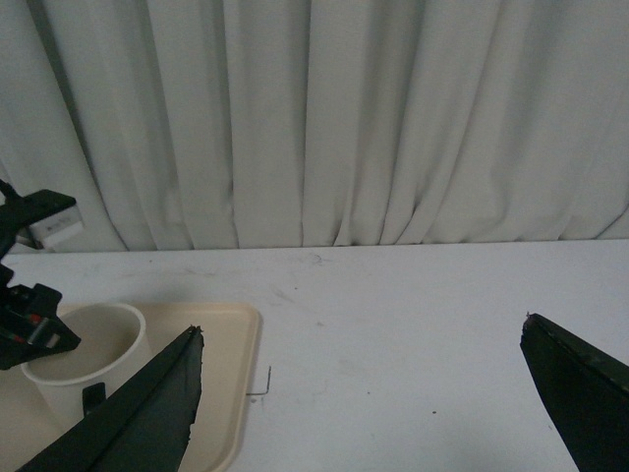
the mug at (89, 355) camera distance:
0.386 m
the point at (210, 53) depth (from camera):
0.441 m
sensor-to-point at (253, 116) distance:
0.482 m
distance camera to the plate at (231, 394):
0.385 m
